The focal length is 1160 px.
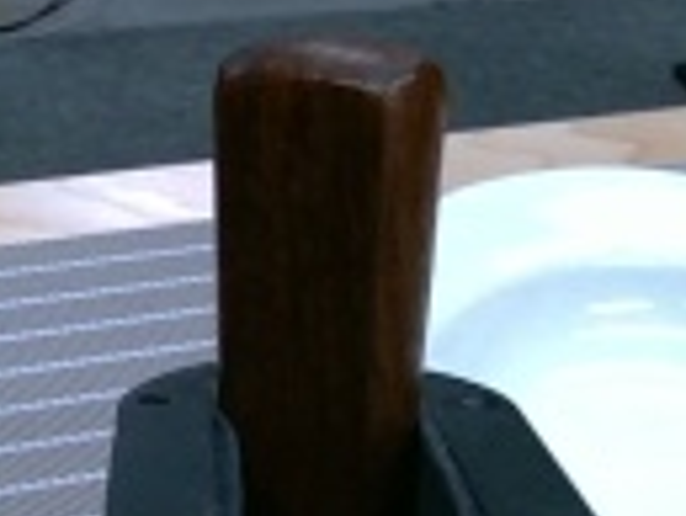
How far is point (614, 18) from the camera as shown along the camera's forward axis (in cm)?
186.9

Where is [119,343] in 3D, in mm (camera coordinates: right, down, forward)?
(-62, 24, 316)

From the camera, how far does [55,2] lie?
66.05 inches

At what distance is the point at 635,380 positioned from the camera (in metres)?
0.318

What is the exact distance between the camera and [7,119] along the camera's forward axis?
146.8 centimetres

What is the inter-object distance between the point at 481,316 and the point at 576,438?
1.57 inches

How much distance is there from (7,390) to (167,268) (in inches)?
2.56

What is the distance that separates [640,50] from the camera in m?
1.818

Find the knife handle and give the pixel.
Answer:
[321,380]

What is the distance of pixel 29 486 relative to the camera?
27.5 cm

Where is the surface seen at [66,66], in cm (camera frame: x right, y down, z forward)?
(-37.7, -25.7, 157.3)

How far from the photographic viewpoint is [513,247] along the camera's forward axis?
31.7 centimetres

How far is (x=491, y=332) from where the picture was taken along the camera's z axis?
30.7 centimetres
